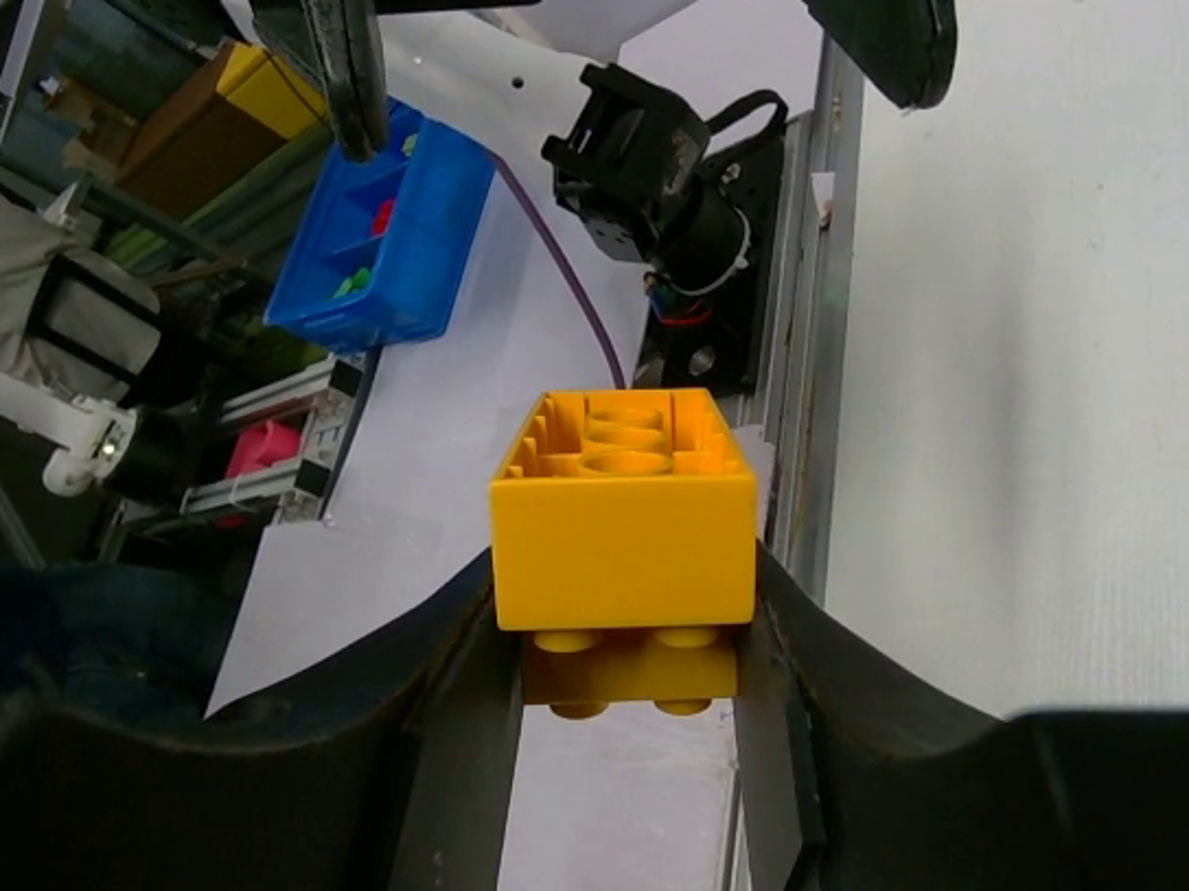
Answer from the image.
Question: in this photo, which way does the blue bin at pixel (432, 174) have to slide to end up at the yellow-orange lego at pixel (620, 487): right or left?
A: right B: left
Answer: A

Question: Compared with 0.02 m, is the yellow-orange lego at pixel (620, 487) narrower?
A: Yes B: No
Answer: B

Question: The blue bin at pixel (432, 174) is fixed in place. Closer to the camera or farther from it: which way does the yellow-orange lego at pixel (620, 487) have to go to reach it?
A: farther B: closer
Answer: A

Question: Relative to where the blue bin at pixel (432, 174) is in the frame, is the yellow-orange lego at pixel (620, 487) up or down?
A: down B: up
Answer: A

